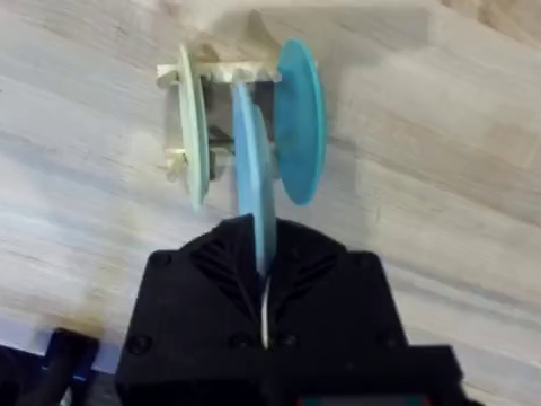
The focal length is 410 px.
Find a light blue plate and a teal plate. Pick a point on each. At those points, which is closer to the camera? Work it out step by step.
Light blue plate: pixel (254, 169), depth: about 16.9 cm
Teal plate: pixel (296, 118), depth: about 28.0 cm
Compare the depths: 16.9 < 28.0
Answer: light blue plate
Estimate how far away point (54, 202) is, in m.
0.371
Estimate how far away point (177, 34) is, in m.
0.328
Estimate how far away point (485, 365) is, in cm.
46.3
